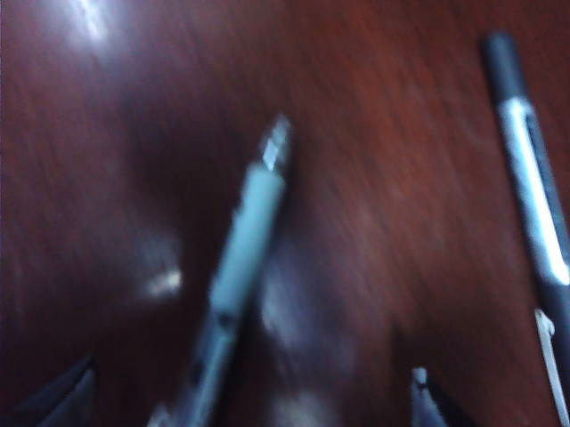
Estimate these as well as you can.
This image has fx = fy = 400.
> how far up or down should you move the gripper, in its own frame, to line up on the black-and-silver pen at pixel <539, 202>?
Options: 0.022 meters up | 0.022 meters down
0.022 meters up
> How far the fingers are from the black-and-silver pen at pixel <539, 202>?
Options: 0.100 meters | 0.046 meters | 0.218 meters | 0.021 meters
0.100 meters
